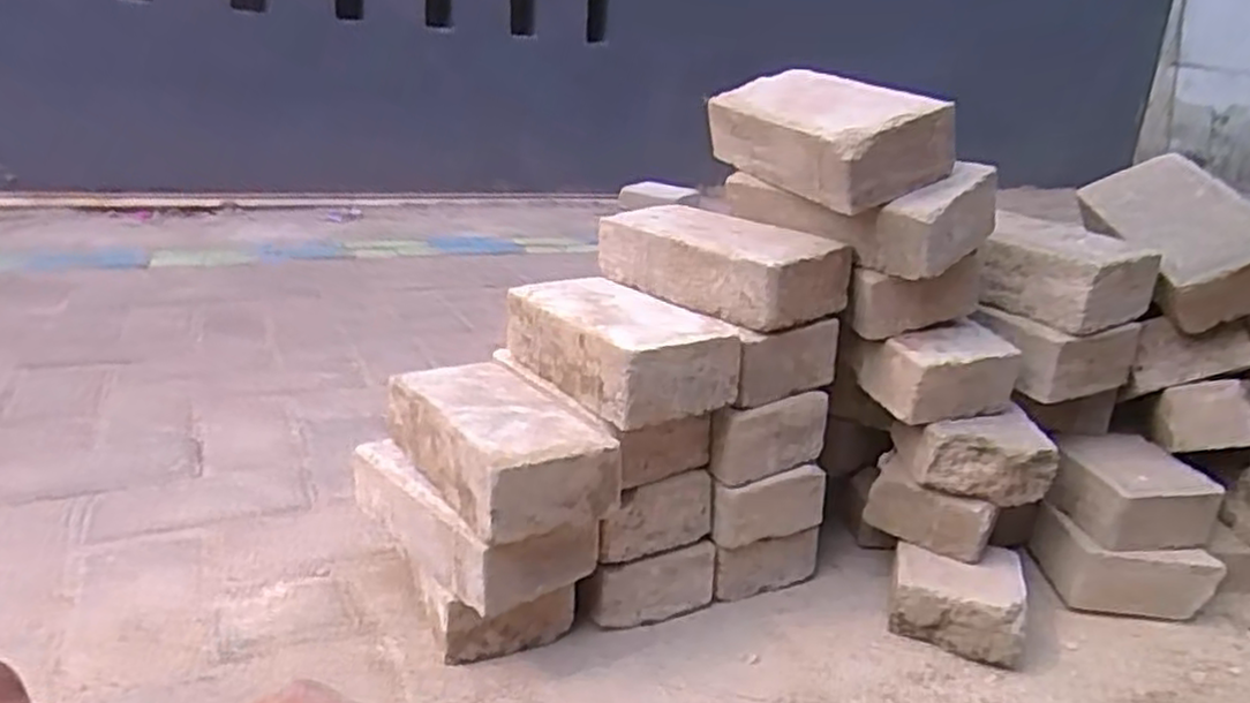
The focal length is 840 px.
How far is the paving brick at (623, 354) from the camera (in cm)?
70.2
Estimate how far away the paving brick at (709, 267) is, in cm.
74.6
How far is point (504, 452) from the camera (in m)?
0.626
